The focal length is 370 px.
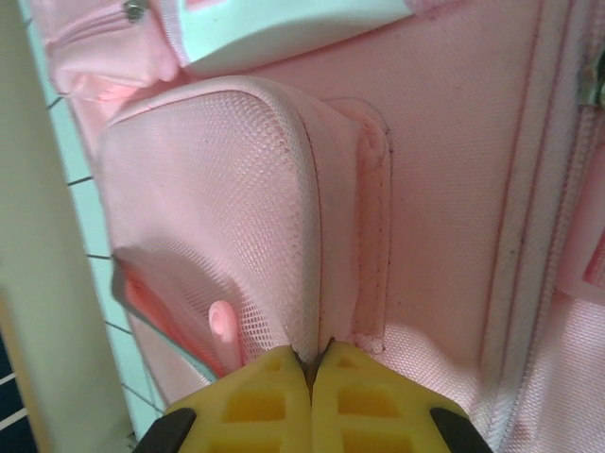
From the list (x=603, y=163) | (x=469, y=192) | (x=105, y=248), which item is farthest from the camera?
(x=105, y=248)

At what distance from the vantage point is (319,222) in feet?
0.301

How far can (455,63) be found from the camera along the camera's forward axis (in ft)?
0.332

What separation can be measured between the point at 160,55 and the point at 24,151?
1.518ft

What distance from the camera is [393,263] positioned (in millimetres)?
122

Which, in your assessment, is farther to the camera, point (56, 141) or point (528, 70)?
point (56, 141)

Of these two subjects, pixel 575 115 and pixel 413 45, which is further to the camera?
pixel 413 45

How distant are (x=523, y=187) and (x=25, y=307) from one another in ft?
1.999

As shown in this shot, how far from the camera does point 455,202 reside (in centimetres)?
10.7

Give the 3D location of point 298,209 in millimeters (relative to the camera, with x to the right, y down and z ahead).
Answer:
(-1, -5, 91)

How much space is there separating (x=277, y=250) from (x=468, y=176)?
0.187 ft

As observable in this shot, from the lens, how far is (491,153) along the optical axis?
9.9cm

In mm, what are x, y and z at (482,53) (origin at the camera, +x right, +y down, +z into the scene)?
(47, -47, 97)

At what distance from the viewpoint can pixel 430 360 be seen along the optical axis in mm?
119

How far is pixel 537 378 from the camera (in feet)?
0.338

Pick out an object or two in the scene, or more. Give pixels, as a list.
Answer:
- mesh pocket (213, 209)

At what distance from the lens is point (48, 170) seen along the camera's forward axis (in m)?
0.513

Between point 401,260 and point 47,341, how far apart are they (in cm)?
57.8
